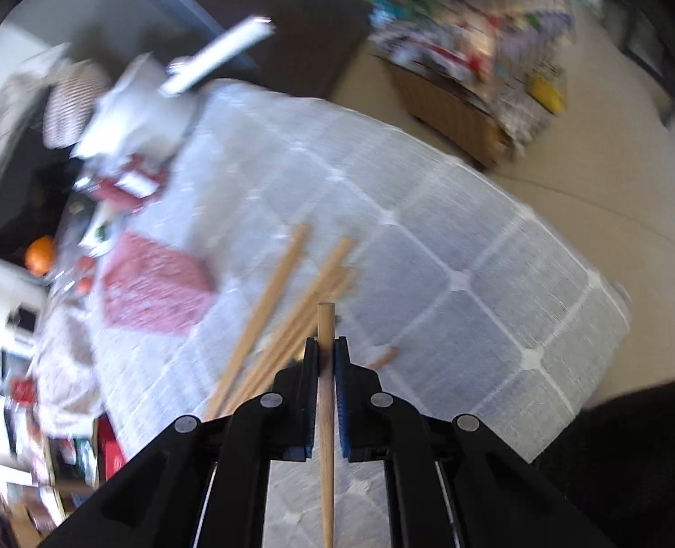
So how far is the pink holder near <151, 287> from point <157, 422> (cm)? 20 centimeters
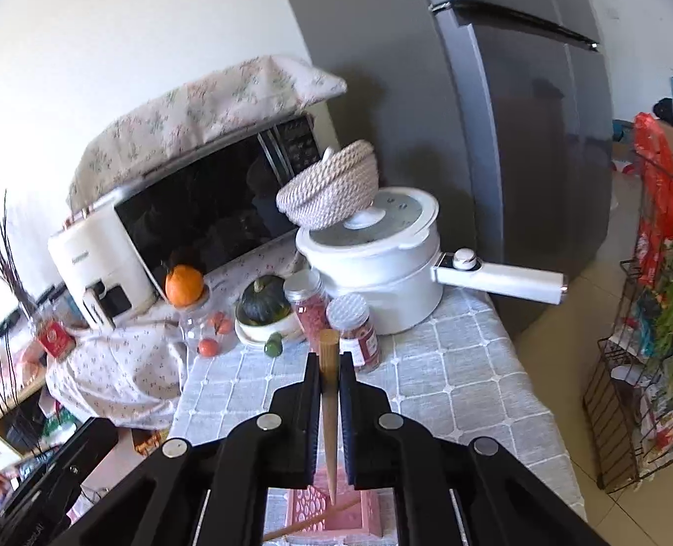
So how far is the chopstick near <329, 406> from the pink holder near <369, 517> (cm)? 20 centimeters
